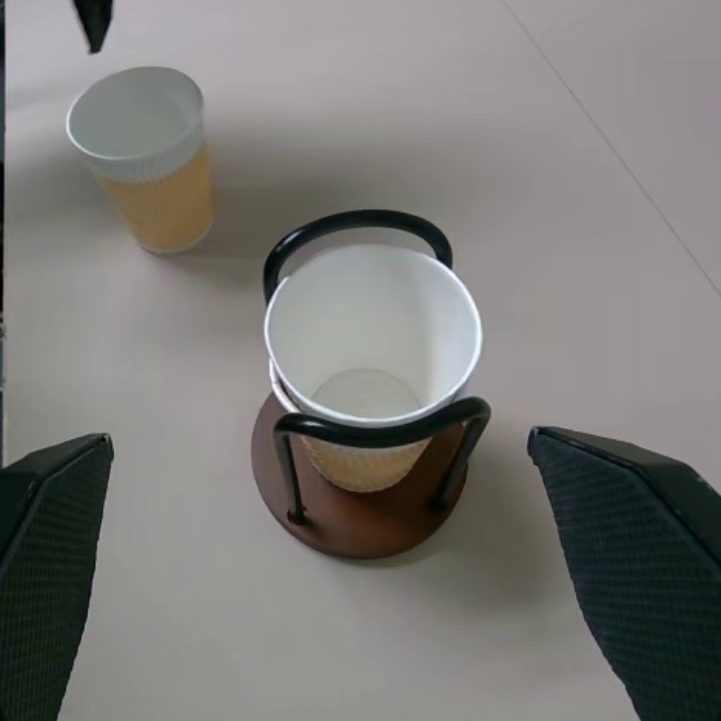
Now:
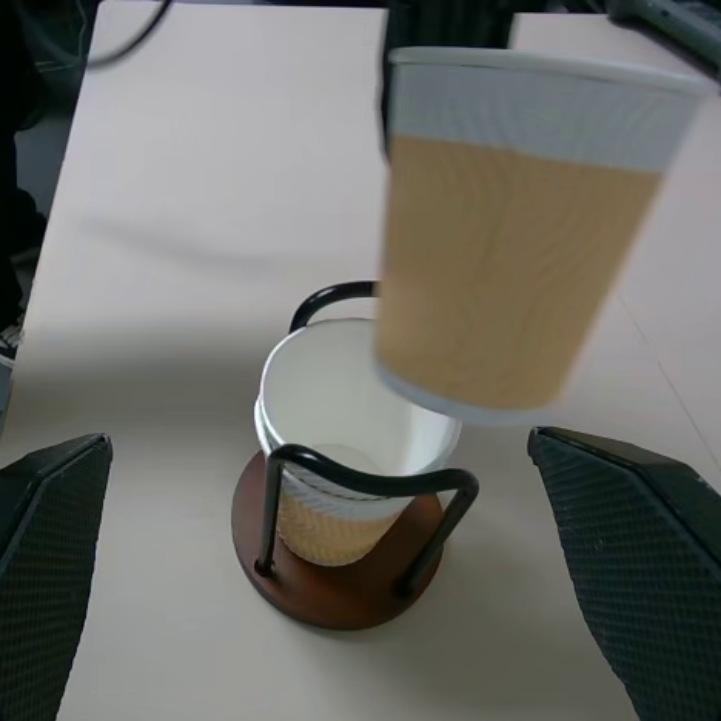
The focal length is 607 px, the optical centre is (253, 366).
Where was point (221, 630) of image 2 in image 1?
[263, 583]
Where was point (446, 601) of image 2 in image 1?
[479, 509]
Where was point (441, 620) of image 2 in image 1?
[477, 528]
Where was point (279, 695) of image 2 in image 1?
[331, 633]
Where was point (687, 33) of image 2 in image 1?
out of view
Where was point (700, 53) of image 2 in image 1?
out of view
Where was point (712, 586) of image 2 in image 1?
on the gripper
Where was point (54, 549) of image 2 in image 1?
on the gripper
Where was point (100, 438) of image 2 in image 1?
on the gripper
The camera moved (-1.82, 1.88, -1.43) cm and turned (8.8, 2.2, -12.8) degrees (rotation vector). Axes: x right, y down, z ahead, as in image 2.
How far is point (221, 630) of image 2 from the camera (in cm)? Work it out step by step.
Same point in image 1: (263, 583)
Lens distortion: small
Corrected for the turn = (263, 583) rotated by (-8.8, -2.2, 12.8) degrees = (177, 689)
Parallax in y = 689 - 630 = 59 px
Pixels from centre = 689 - 366 = 323 px
Depth = (focal length · move down - pixels from centre · move ahead) / parallax = (607 · 1.88 - 323 · (-1.43)) / 59 = (1141.16 - (-461.89)) / 59 = 1603.05 / 59 = 27.2 cm
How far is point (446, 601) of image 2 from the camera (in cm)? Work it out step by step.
Same point in image 1: (479, 509)
Lens distortion: small
Corrected for the turn = (479, 509) rotated by (-8.8, -2.2, 12.8) degrees = (415, 656)
Parallax in y = 656 - 601 = 55 px
Pixels from centre = 656 - 366 = 290 px
Depth = (focal length · move down - pixels from centre · move ahead) / parallax = (607 · 1.88 - 290 · (-1.43)) / 55 = (1141.16 - (-414.7)) / 55 = 1555.86 / 55 = 28.3 cm
